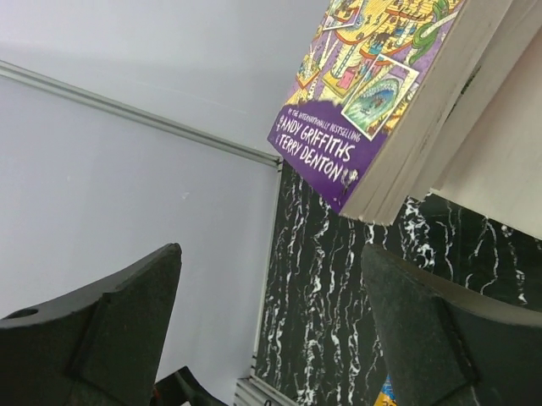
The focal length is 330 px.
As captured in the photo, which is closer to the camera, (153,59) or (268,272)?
(153,59)

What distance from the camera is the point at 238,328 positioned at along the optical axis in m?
1.056

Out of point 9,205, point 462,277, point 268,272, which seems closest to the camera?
point 462,277

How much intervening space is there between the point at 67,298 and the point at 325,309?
76.1 centimetres

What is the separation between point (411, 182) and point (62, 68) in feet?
2.865

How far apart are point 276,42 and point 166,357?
85.4cm

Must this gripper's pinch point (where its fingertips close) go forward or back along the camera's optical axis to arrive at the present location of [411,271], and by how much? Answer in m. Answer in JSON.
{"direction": "back", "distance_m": 0.045}

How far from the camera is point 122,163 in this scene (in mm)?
910

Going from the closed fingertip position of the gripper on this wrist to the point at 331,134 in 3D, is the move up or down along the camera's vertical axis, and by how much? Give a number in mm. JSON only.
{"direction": "up", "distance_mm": 63}

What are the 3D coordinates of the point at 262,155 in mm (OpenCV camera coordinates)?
(-42, -177, 1141)

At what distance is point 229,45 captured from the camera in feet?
1.970

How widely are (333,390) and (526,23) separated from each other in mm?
739

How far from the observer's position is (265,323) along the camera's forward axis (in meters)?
0.985

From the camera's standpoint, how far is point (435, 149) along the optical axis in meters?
0.201

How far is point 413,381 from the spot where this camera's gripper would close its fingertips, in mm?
76

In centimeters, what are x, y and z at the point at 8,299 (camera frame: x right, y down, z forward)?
(-61.3, 21.5, 75.4)

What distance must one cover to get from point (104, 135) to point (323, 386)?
0.841 metres

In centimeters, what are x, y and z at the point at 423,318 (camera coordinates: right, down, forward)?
(4.0, 3.0, 8.8)

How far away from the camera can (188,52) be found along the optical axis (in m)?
0.641

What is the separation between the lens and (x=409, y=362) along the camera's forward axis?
0.098 m

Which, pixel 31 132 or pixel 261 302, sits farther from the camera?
pixel 261 302

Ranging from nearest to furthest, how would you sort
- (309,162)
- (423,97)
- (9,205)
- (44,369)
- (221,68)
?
(44,369) < (423,97) < (309,162) < (221,68) < (9,205)

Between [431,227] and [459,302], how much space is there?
58.6 centimetres

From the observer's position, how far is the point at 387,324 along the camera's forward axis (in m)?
0.116

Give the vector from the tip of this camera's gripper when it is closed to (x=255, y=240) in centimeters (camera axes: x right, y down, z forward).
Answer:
(-6.2, 9.5, 96.8)

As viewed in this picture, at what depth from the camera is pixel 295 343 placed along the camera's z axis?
85.4 centimetres

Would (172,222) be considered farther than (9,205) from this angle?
Yes
